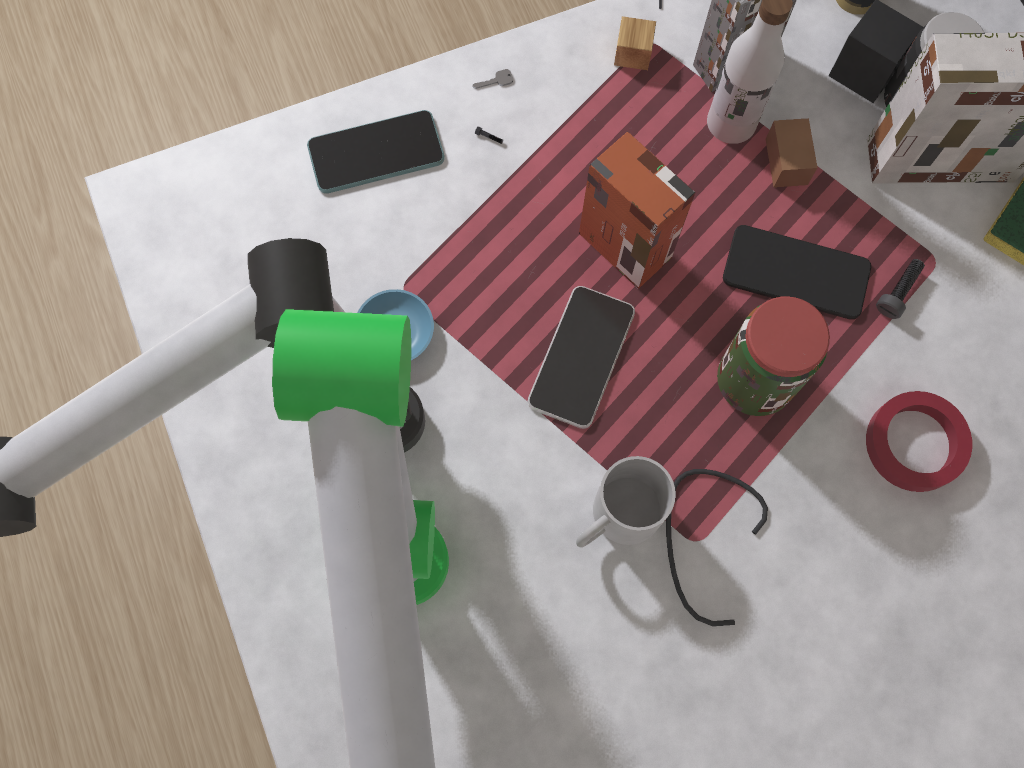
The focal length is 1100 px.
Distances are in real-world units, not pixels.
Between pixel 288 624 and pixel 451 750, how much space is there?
0.698 feet

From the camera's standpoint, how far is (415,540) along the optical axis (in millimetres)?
973

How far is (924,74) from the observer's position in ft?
3.746

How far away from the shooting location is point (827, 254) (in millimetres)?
1270

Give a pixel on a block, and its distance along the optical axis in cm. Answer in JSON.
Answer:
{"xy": [791, 152], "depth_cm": 126.9}

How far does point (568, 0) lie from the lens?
8.025ft

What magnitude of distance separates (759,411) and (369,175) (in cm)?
52.5

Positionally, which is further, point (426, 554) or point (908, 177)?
point (908, 177)

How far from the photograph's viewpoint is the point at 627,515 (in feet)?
3.885

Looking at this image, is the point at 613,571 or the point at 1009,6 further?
the point at 1009,6

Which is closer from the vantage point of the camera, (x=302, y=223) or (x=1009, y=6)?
(x=302, y=223)

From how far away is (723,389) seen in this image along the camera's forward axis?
1211 mm

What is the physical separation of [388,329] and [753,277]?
2.246 feet

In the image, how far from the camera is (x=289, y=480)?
1.197 meters

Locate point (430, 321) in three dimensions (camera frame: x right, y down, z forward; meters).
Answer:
(-0.091, -0.070, 1.231)

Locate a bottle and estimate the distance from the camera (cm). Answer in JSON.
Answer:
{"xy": [749, 75], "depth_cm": 118.6}

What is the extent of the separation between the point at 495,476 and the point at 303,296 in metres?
0.447

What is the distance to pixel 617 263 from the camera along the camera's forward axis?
125.7 cm

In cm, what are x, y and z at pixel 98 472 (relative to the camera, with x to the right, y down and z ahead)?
(-79.8, 17.1, 212.8)
